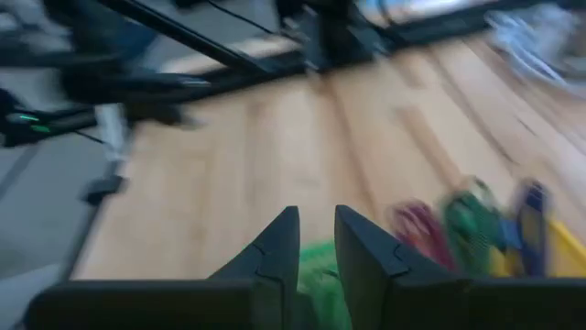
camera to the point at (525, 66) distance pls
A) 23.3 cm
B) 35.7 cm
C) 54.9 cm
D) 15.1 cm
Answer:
B)
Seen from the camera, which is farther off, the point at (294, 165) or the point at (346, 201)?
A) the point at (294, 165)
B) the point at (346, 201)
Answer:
A)
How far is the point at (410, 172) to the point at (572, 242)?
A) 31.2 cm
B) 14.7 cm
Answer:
B)
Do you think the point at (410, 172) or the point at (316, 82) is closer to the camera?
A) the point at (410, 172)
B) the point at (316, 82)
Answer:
A)
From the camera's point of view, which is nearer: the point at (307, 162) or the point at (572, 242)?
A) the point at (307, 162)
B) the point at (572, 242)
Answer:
B)
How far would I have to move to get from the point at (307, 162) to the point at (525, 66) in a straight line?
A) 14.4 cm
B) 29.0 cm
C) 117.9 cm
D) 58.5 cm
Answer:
B)
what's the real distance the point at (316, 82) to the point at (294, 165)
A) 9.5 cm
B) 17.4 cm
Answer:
B)
